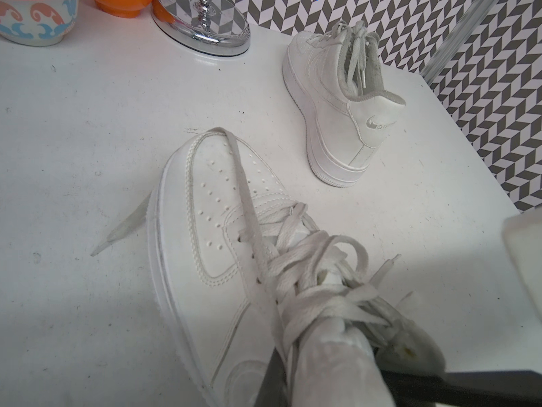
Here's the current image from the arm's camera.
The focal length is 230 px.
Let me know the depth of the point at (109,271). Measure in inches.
Approximately 7.2 inches
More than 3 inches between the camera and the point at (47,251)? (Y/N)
Y
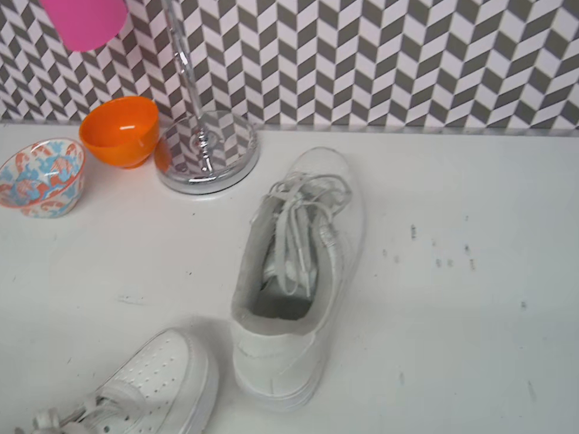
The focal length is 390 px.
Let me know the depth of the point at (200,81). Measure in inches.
Approximately 21.3 inches
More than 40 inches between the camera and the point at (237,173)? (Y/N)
N
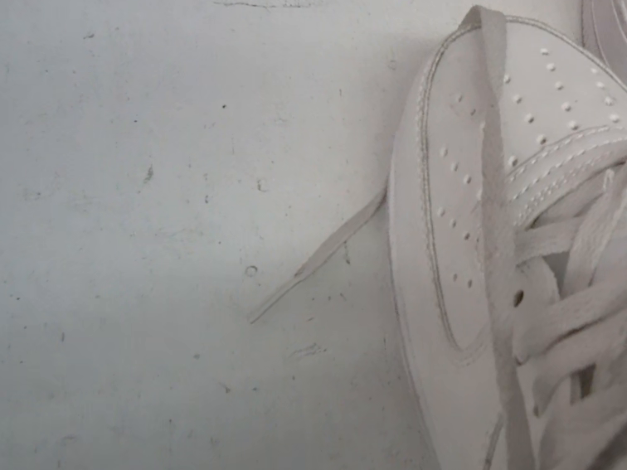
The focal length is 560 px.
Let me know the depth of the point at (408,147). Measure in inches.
Approximately 7.1 inches
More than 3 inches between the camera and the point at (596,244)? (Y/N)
Y
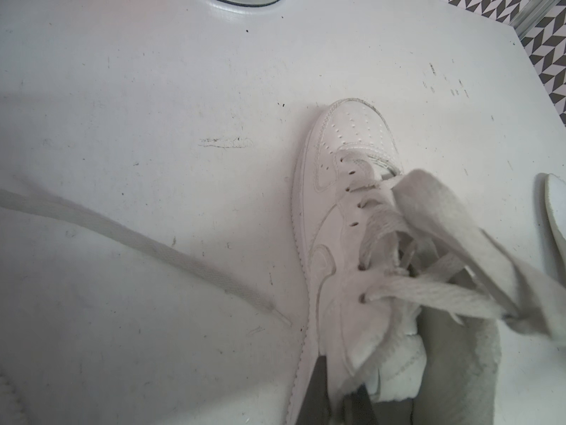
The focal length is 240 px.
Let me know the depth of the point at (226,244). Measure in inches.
Approximately 7.2 inches
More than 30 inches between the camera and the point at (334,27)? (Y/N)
N
